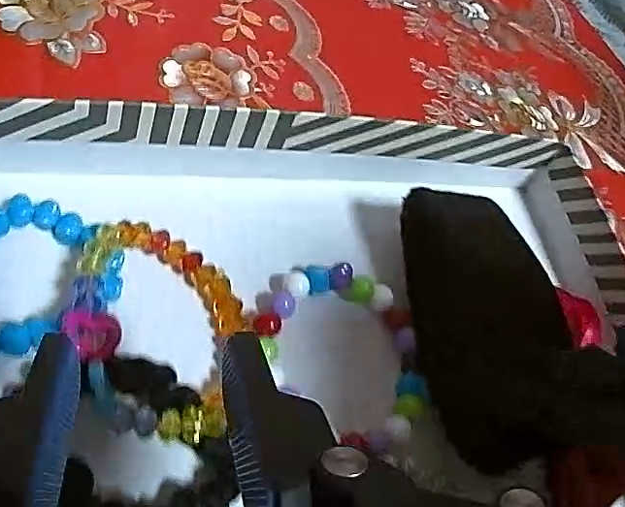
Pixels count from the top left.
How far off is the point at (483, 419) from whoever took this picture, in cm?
18

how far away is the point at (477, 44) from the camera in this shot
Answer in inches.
15

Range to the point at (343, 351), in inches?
8

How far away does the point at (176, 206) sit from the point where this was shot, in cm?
21

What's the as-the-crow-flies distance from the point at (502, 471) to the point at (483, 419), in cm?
2

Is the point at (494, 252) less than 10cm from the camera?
No

